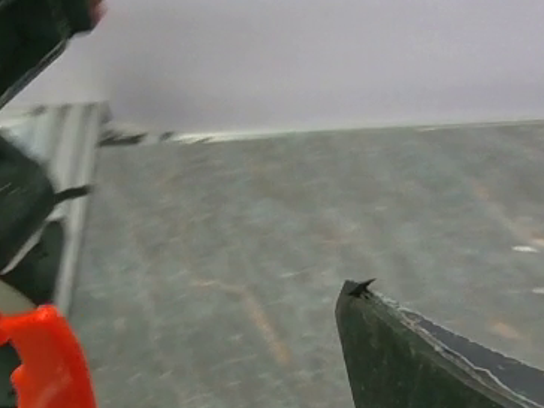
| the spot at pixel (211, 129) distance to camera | 0.780 m |
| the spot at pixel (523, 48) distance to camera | 0.760 m |
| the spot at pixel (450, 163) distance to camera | 0.671 m |
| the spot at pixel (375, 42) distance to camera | 0.733 m |
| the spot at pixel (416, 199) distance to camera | 0.626 m |
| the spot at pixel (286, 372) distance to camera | 0.470 m |
